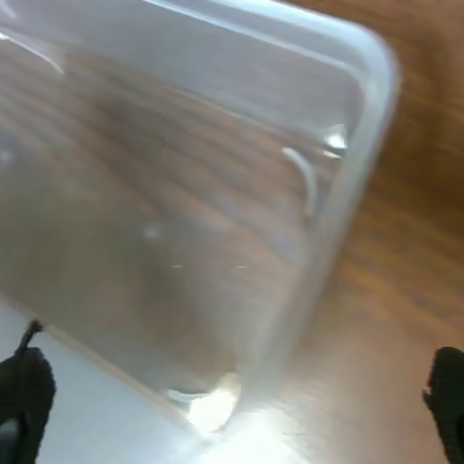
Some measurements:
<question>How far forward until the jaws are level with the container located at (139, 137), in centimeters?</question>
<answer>17.4 cm</answer>
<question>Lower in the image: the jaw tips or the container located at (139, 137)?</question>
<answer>The jaw tips</answer>
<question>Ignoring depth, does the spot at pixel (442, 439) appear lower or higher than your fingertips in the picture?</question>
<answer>Lower</answer>
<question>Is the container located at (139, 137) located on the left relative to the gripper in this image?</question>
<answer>Yes</answer>
